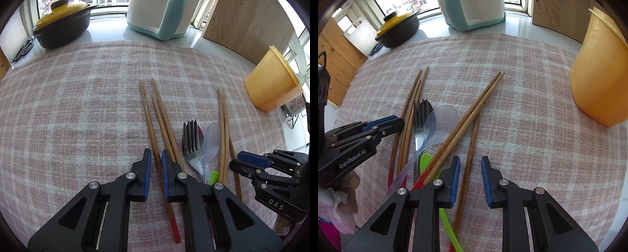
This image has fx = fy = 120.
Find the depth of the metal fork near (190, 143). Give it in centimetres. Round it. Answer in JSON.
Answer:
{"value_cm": 13}
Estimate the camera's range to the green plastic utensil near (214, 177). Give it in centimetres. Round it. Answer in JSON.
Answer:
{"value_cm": 13}
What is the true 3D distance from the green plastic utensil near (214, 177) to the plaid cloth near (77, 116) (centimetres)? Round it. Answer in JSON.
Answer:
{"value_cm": 19}
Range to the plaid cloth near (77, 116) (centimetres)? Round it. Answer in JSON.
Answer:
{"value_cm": 13}
